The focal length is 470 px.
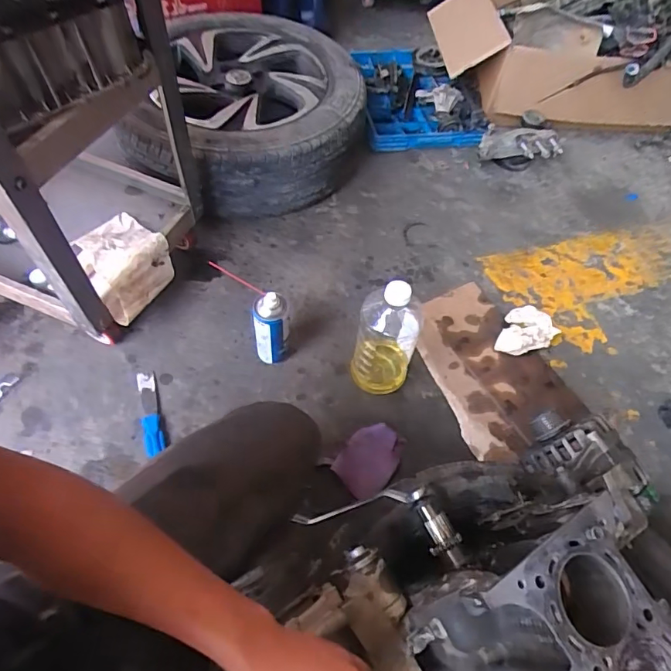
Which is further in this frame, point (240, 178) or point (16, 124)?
point (240, 178)

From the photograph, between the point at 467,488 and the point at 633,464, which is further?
the point at 467,488

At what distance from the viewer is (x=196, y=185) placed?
102.5cm

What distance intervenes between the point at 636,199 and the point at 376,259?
822 millimetres

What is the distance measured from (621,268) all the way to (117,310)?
46.05 inches

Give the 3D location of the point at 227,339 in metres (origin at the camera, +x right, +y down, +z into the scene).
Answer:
(-0.230, 0.009, 1.011)

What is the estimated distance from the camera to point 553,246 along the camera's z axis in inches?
47.33

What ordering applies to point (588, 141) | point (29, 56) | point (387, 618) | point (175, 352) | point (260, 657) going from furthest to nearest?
1. point (588, 141)
2. point (175, 352)
3. point (29, 56)
4. point (387, 618)
5. point (260, 657)

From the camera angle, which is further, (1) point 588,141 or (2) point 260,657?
(1) point 588,141

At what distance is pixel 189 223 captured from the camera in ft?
3.50

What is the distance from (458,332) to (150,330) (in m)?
0.67

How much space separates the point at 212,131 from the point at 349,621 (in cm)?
96.6

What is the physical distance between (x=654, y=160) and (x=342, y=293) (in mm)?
1090

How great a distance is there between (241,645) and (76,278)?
61.3cm

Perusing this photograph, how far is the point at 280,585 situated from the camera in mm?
519

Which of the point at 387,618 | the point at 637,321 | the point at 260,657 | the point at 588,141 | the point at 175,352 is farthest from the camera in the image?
the point at 588,141

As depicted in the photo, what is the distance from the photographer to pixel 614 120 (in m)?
1.40

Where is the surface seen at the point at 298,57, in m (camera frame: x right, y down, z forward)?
(-0.100, -0.744, 1.268)

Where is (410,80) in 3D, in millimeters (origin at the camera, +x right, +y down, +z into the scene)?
(245, -836, 1554)

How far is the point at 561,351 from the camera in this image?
1.05m

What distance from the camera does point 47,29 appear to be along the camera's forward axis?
58.2 cm

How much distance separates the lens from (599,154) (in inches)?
55.09

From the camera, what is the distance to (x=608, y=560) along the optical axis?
461 millimetres
